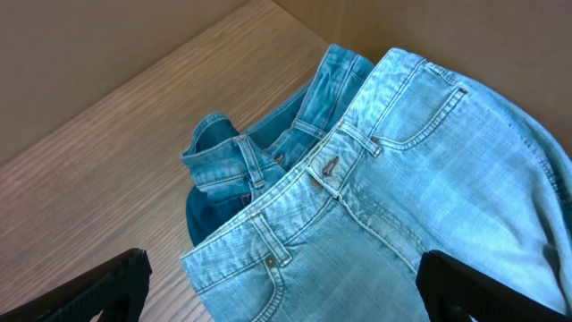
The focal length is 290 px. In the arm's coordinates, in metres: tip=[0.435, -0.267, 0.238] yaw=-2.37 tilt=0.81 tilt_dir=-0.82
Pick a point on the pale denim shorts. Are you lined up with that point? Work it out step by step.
Pale denim shorts: at (421, 179)
Where the gripper would land if it went straight down: (278, 271)
Gap right in the image: about 0.140 m
Gap up in the image: about 0.086 m
Image right, in the arm's axes = (cos(yaw), sin(yaw)) = (cos(-2.37), sin(-2.37)) = (-0.717, -0.697)
Image up, in the arm's axes = (-sin(yaw), cos(yaw)) = (0.697, -0.717)
Move = gap right * image right + gap up * image up = 0.140 * (-0.717, -0.697) + 0.086 * (0.697, -0.717) = (-0.040, -0.159) m
Target = tip + move = (0.435, -0.267) + (-0.040, -0.159) = (0.395, -0.426) m
Distance to move = sqrt((-0.040)^2 + (-0.159)^2) = 0.164 m
Lined up (within 0.02 m)? 0.164 >= 0.02, so no
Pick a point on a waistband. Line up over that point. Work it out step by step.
Waistband: at (331, 169)
Where the gripper would land if it went straight down: (278, 271)
Gap right in the image: about 0.048 m
Gap up in the image: about 0.090 m
Image right, in the arm's axes = (cos(yaw), sin(yaw)) = (cos(-2.37), sin(-2.37)) = (-0.717, -0.697)
Image up, in the arm's axes = (-sin(yaw), cos(yaw)) = (0.697, -0.717)
Move = gap right * image right + gap up * image up = 0.048 * (-0.717, -0.697) + 0.090 * (0.697, -0.717) = (0.028, -0.098) m
Target = tip + move = (0.435, -0.267) + (0.028, -0.098) = (0.463, -0.365) m
Distance to move = sqrt(0.028^2 + (-0.098)^2) = 0.102 m
Lined up before the move (within 0.02 m)? 0.102 >= 0.02, so no
